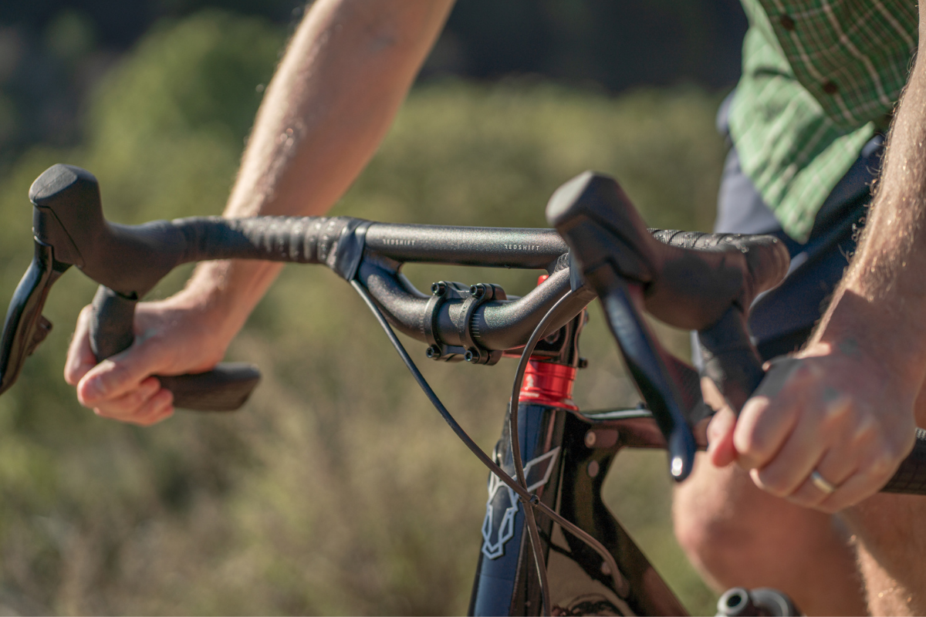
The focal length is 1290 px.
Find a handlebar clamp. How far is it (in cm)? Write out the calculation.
Location: (466, 321)
Opposite edges: (457, 361), (462, 283)
Size in pixels = sqrt((462 - 457)**2 + (361 - 283)**2) = 78 px
Real size ~ 5.0 cm
Depth = focal length * real size / size in pixels = 1290 * 5.0 / 78 = 82.7 cm
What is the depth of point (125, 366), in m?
1.029
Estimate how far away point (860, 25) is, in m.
1.080
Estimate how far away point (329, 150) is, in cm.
115.3
